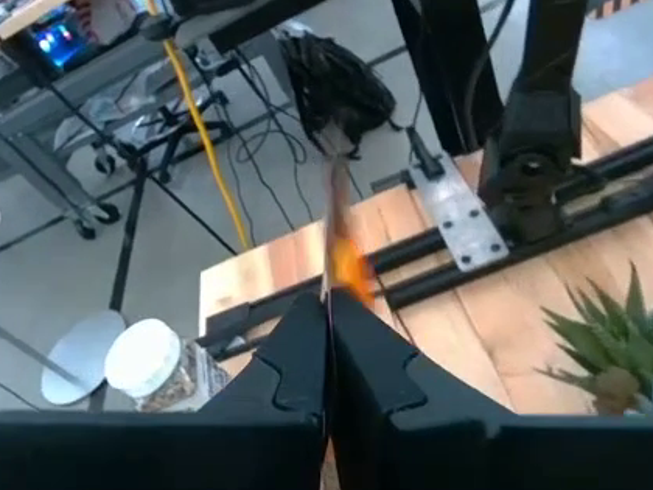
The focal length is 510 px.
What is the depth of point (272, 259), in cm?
66.2
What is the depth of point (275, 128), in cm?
240.9
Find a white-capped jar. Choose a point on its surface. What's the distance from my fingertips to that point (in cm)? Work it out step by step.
Where the fingertips would meet: at (326, 314), depth: about 11.0 cm
White-capped jar: at (162, 369), depth: about 28.2 cm
Ahead = object depth - fingertip depth = 28.2 - 11.0 = 17.2 cm
Right of the fingertips: about -7.6 cm
Down from the fingertips: about 6.1 cm
Distance = sqrt(ahead^2 + right^2 + down^2) = sqrt(17.2^2 + (-7.6)^2 + 6.1^2) = 19.8 cm
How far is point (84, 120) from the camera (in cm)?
213.7
